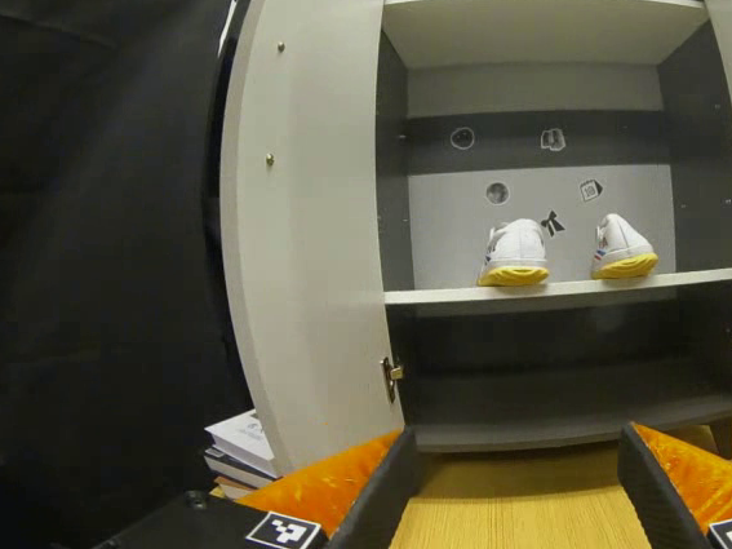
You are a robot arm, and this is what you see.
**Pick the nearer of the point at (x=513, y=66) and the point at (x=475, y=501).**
The point at (x=475, y=501)

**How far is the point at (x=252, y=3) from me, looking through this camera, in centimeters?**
23.1 cm

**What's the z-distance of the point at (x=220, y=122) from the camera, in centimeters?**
94.8 cm

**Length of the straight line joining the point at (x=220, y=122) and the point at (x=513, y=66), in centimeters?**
71.9 cm

